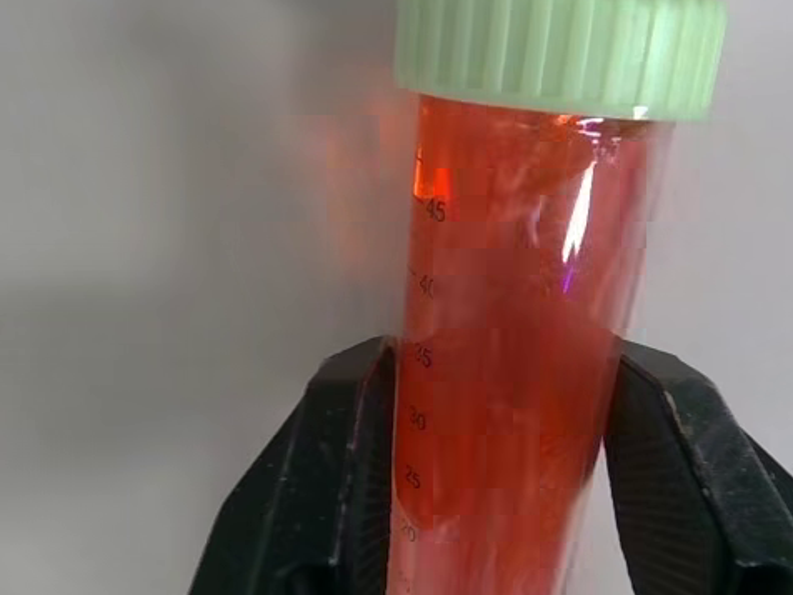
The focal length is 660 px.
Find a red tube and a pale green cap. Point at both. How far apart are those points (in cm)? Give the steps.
Red tube: at (507, 402), depth: about 8.4 cm
Pale green cap: at (558, 39), depth: about 6.7 cm
Offset across the image: about 3.9 cm
Depth offset = 8.4 - 6.7 = 1.7 cm
Distance = sqrt(offset across the image^2 + depth offset^2) = sqrt(3.9^2 + 1.7^2) = 4.3 cm
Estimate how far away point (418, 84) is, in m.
0.08
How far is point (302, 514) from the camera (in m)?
0.06
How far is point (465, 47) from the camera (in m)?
0.07
